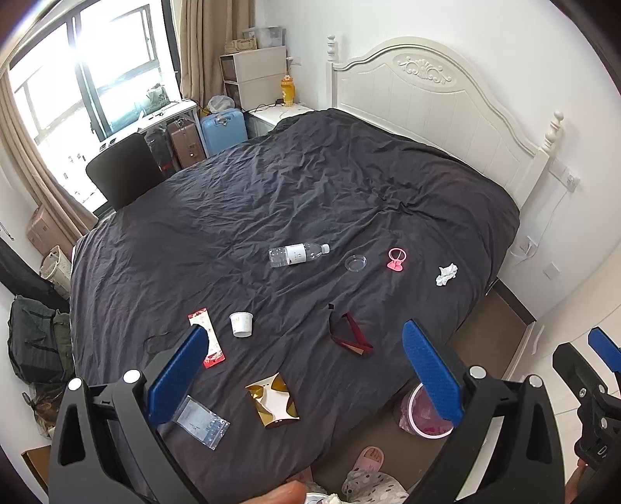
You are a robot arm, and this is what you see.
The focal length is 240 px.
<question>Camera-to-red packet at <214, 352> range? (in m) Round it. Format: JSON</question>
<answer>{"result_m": 0.65}</answer>
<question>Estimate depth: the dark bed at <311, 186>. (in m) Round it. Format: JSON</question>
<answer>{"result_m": 1.09}</answer>
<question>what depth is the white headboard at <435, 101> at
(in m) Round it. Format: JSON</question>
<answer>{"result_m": 0.92}</answer>
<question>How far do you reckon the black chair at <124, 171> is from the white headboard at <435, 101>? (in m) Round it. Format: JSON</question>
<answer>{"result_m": 1.78}</answer>
